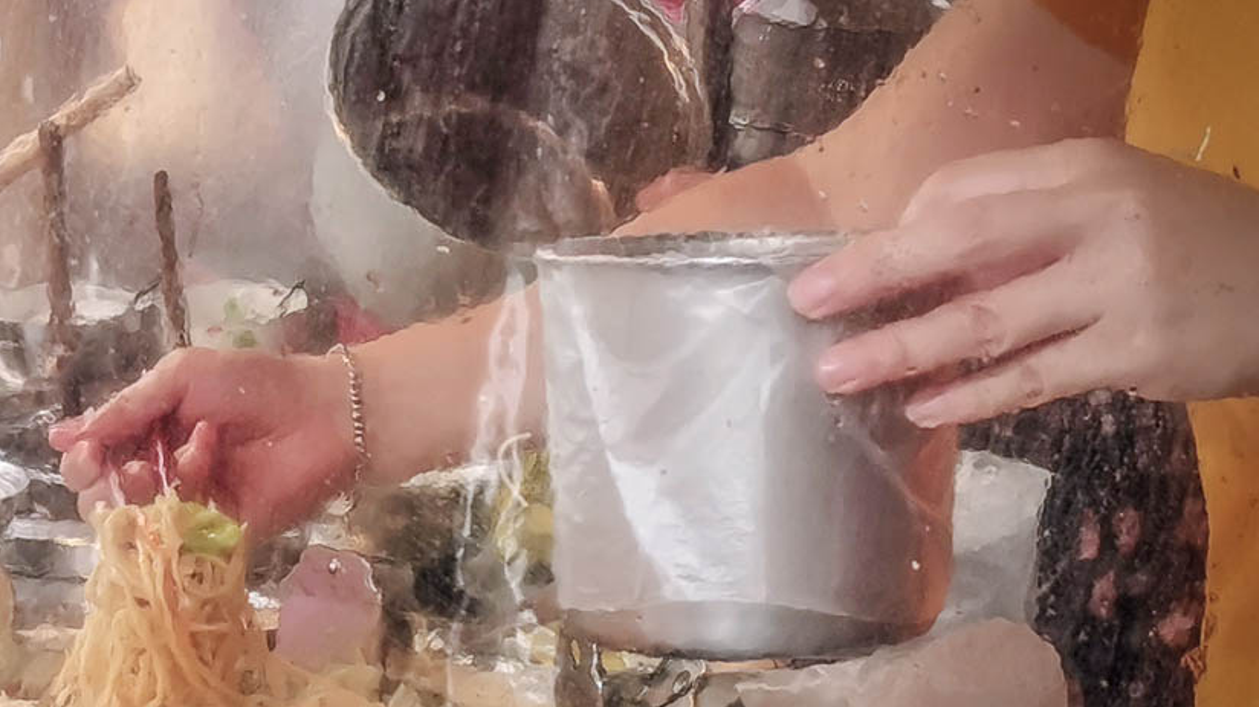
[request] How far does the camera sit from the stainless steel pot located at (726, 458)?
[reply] Around 34.8 in.
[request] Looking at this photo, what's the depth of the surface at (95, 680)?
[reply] Around 40.5 in.
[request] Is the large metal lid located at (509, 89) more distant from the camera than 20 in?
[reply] Yes.
